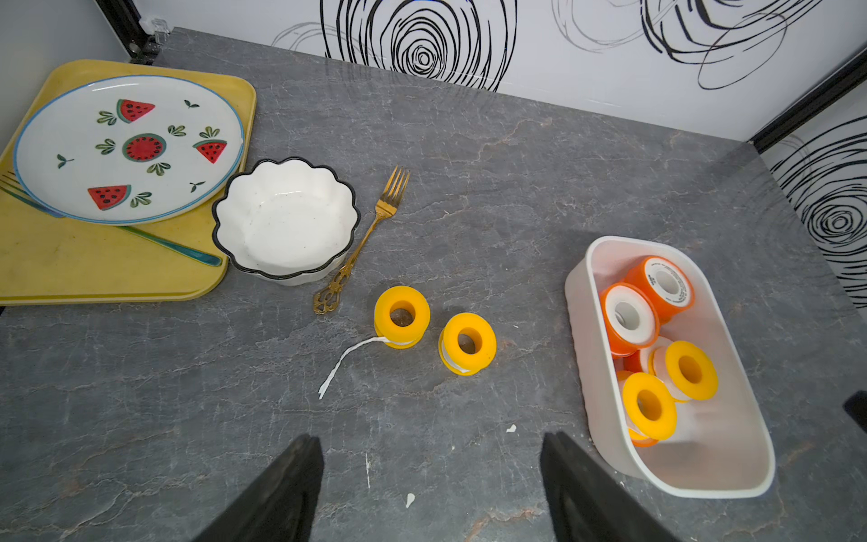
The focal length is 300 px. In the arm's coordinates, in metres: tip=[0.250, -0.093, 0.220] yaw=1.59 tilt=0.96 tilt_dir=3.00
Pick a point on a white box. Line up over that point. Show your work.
White box: pixel (715, 461)
Spot straight below the gripper: (381, 442)
Offset right in the image ≈ 0.349 m
Offset up in the image ≈ -0.021 m
Image right, in the arm's axes = (cos(yaw), sin(yaw)) = (cos(1.59), sin(1.59)) = (-0.019, 1.000)
Image up, in the arm's axes = (-sin(yaw), cos(yaw)) = (-1.000, -0.019)
Move = offset right × image right + offset up × image up = 0.349 × (-0.019, 1.000) + (-0.021) × (-1.000, -0.019) = (0.014, 0.349) m
New position = tip + move = (0.250, -0.093) + (0.014, 0.349) = (0.264, 0.256) m
Length of the move = √(0.014² + 0.349²) = 0.349 m
Already lined up (within 0.02 m)? 0.349 ≥ 0.02, so no
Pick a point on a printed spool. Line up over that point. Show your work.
Printed spool: pixel (468, 324)
Spot straight below the gripper: (381, 442)
Offset right in the image ≈ 0.083 m
Offset up in the image ≈ 0.103 m
Image right, in the arm's axes = (cos(yaw), sin(yaw)) = (cos(1.59), sin(1.59)) = (-0.019, 1.000)
Image up, in the arm's axes = (-sin(yaw), cos(yaw)) = (-1.000, -0.019)
Move = offset right × image right + offset up × image up = 0.083 × (-0.019, 1.000) + 0.103 × (-1.000, -0.019) = (-0.105, 0.081) m
New position = tip + move = (0.250, -0.093) + (-0.105, 0.081) = (0.145, -0.012) m
Length of the move = √((-0.105)² + 0.081²) = 0.133 m
Already lined up (within 0.02 m)? 0.133 ≥ 0.02, so no
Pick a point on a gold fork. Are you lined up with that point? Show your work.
Gold fork: pixel (326, 300)
Spot straight below the gripper: (381, 442)
Offset right in the image ≈ -0.067 m
Offset up in the image ≈ 0.126 m
Image right, in the arm's axes = (cos(yaw), sin(yaw)) = (cos(1.59), sin(1.59)) = (-0.019, 1.000)
Image up, in the arm's axes = (-sin(yaw), cos(yaw)) = (-1.000, -0.019)
Move = offset right × image right + offset up × image up = -0.067 × (-0.019, 1.000) + 0.126 × (-1.000, -0.019) = (-0.125, -0.069) m
New position = tip + move = (0.250, -0.093) + (-0.125, -0.069) = (0.125, -0.162) m
Length of the move = √((-0.125)² + (-0.069)²) = 0.143 m
Lined up (within 0.02 m)? 0.143 ≥ 0.02, so no
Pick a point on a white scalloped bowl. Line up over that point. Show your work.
White scalloped bowl: pixel (287, 217)
Spot straight below the gripper: (381, 442)
Offset right in the image ≈ -0.123 m
Offset up in the image ≈ 0.215 m
Image right, in the arm's axes = (cos(yaw), sin(yaw)) = (cos(1.59), sin(1.59)) = (-0.019, 1.000)
Image up, in the arm's axes = (-sin(yaw), cos(yaw)) = (-1.000, -0.019)
Move = offset right × image right + offset up × image up = -0.123 × (-0.019, 1.000) + 0.215 × (-1.000, -0.019) = (-0.213, -0.127) m
New position = tip + move = (0.250, -0.093) + (-0.213, -0.127) = (0.037, -0.220) m
Length of the move = √((-0.213)² + (-0.127)²) = 0.248 m
Already lined up (within 0.02 m)? 0.248 ≥ 0.02, so no
